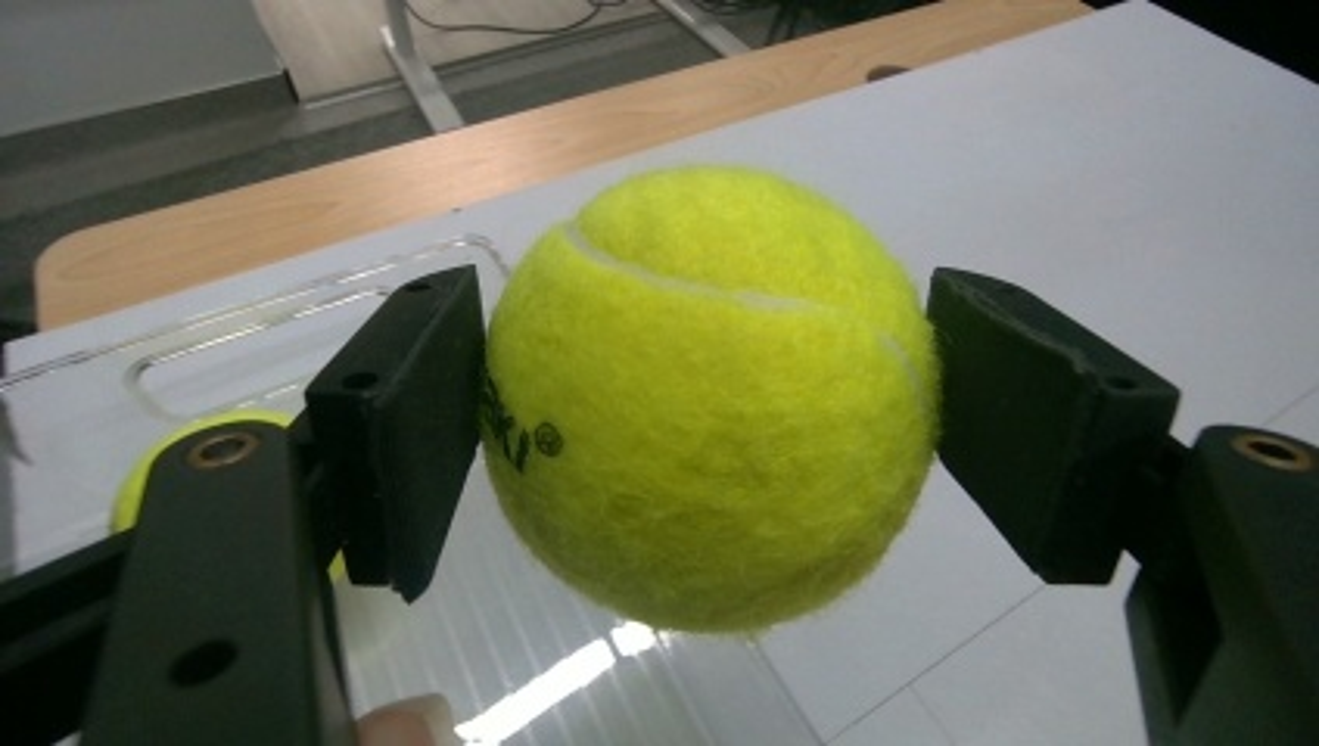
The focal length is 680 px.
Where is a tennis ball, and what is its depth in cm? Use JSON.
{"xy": [710, 393], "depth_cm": 6.6}
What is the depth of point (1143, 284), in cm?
35.2
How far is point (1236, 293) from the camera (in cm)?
35.3
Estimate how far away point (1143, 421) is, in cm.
7.3
